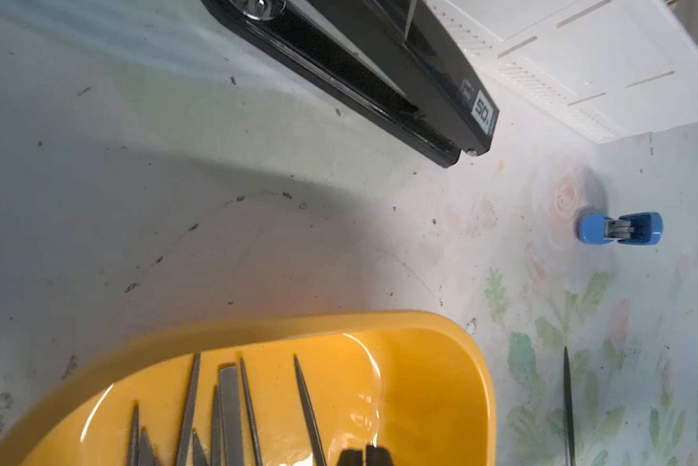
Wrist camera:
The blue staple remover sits 28 cm from the camera.
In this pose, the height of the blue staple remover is 5 cm.
